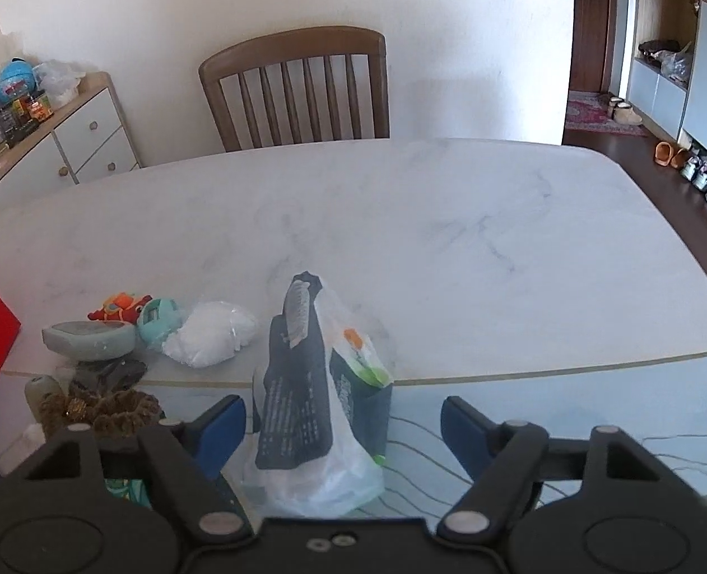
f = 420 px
How long would a straight line from the blue patterned mat at <653, 411> to the white crumpled bag at <212, 336> be?
10.5in
What's the z-distance of the blue patterned mat at <653, 411> from the camera?
7.3in
I want the one farther from the camera, the dark packet at <298, 389> or the white crumpled bag at <212, 336>.
the white crumpled bag
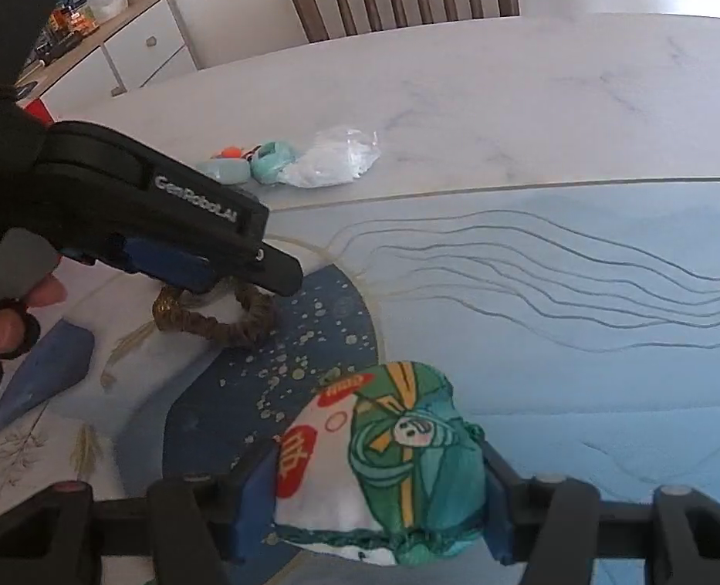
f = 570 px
How long would a straight line from the spot at <455, 283> to the spot at <291, 321> be?
3.3in
What's the z-distance of the spot at <609, 322> from the camera?
9.1in
I want the one farther from the camera, the spot at <204, 25> or the scrunchie at <211, 324>.
the spot at <204, 25>
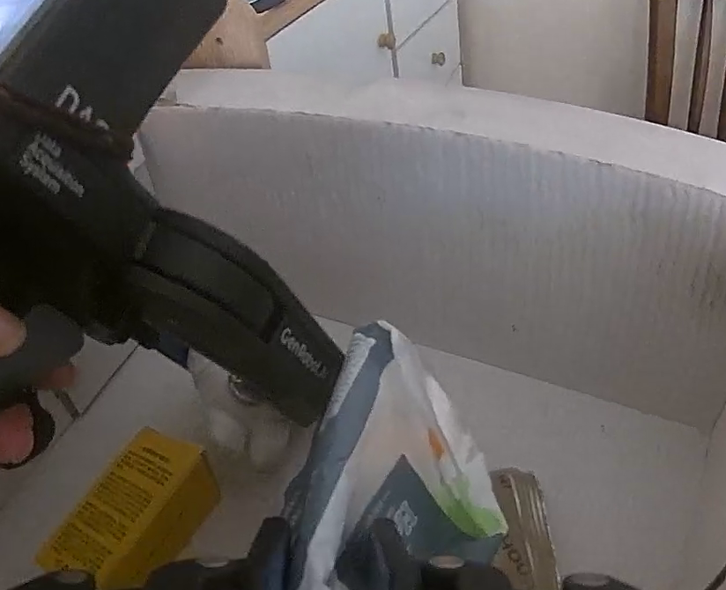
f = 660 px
How long would a straight line from the spot at <474, 241> to the soft plastic packet at <388, 447> be?
5.4in
What's the z-distance of the soft plastic packet at <388, 447> from the camera?
5.0in
I want the one farther from the camera, the yellow carton at <135, 512> or the spot at <242, 573>.
the yellow carton at <135, 512>
